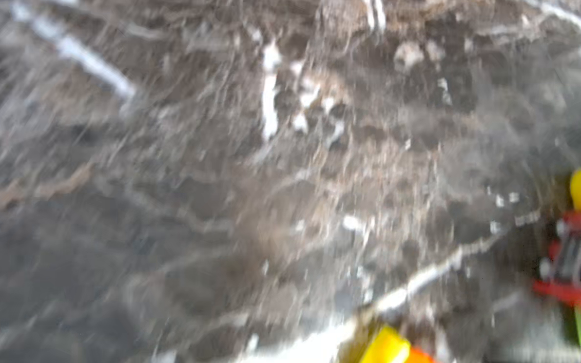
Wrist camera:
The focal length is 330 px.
Q1. What is the distance between the camera and pixel column 194, row 273? Measure in inches.
A1. 5.6 in

Q2. What is the distance between the camera and pixel column 242, row 354? Measure in inches.
A2. 5.5 in

Q3. What is the distance between the camera and pixel column 133, row 299? Measure in inches.
A3. 5.5 in

Q4. What is the distance between the camera and pixel column 63, row 85? Measure in inches.
A4. 5.7 in

Q5. What is the distance between the camera and pixel column 484, row 107? Measure in inches.
A5. 6.4 in

Q6. What is the distance between the camera and pixel column 551, row 305? Measure in inches.
A6. 6.1 in

Q7. I'd like the distance from the camera to pixel column 321, row 27. Measure in inches.
A7. 6.2 in

Q8. What is the true 3D distance from pixel column 321, row 27 to pixel column 551, row 305? Measure in inches.
A8. 7.2 in

